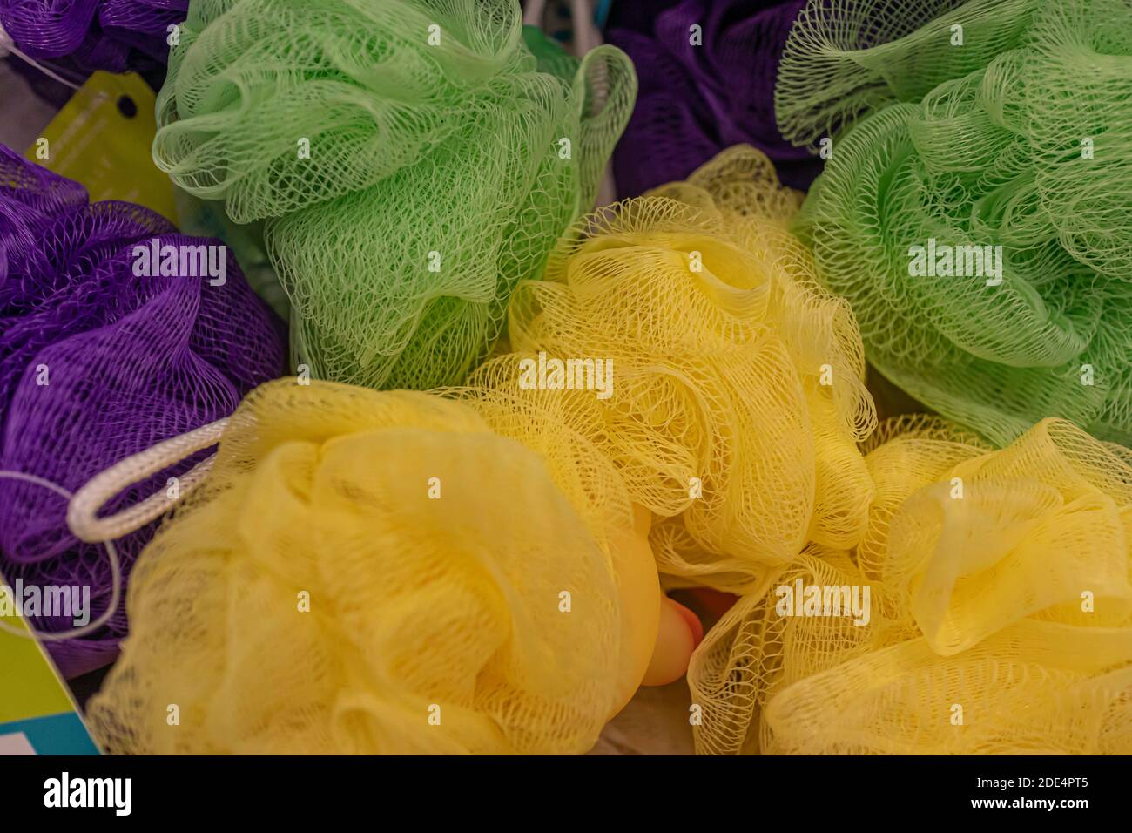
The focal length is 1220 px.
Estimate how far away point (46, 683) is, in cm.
27.3
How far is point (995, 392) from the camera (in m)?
0.333
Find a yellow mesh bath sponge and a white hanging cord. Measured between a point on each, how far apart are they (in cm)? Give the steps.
Yellow mesh bath sponge: pixel (380, 588), depth ≈ 24.9 cm
White hanging cord: pixel (136, 474), depth ≈ 26.6 cm
Difference across the image ≈ 6.0 cm
Depth difference = 26.6 − 24.9 = 1.7 cm
Total distance = √(difference across the image² + depth difference²) = √(6.0² + 1.7²) = 6.2 cm
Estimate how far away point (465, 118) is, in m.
0.298
